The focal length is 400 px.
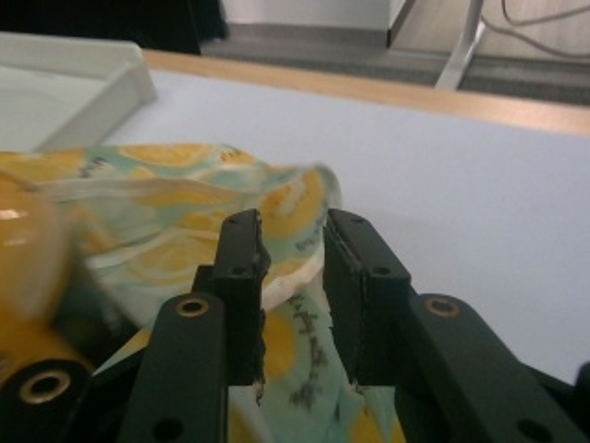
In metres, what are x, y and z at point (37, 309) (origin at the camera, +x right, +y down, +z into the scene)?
(-0.057, 0.020, 0.084)

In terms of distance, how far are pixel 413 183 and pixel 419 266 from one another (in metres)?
0.06

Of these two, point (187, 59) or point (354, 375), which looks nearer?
point (354, 375)

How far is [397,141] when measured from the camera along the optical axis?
0.28m

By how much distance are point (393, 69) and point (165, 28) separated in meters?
0.82

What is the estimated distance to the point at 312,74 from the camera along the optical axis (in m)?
0.38

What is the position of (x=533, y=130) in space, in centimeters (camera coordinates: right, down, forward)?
(15.6, -6.0, 27.7)

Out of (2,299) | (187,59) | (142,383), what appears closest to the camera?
(142,383)

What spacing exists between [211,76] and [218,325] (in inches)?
14.59

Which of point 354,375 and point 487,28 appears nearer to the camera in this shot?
point 354,375

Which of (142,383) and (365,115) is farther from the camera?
(365,115)

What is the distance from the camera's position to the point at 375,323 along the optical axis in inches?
3.07

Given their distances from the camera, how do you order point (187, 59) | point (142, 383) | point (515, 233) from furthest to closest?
point (187, 59)
point (515, 233)
point (142, 383)

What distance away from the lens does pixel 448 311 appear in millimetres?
72

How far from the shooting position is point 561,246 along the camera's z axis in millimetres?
217

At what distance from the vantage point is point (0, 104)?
38.1cm

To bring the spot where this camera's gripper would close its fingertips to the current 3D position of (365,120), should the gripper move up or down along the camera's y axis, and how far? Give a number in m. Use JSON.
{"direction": "up", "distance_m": 0.080}

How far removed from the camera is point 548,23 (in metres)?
1.58

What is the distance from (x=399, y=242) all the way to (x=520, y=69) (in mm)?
1467

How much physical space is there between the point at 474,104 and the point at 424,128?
7.0 cm

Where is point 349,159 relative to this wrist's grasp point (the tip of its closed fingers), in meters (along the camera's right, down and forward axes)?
(0.037, -0.048, 0.163)

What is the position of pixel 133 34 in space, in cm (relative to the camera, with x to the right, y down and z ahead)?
(-56.6, -65.8, 135.5)

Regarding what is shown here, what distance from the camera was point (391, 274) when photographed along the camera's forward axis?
7.7 centimetres

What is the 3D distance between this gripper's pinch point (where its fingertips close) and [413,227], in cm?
13.8

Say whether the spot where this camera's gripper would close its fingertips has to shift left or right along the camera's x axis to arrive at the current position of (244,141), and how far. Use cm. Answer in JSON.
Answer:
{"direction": "left", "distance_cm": 3.8}

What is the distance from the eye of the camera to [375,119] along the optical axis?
0.986ft

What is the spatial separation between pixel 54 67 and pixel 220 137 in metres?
0.24
